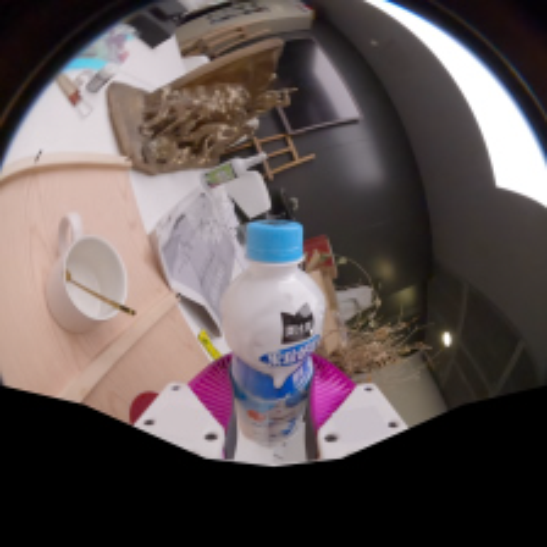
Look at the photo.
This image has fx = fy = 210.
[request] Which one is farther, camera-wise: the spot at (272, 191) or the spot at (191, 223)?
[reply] The spot at (272, 191).
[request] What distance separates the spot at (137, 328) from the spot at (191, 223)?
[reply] About 32 centimetres.
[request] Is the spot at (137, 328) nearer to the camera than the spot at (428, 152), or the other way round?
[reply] The spot at (137, 328).
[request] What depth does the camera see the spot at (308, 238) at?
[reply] About 242 centimetres.
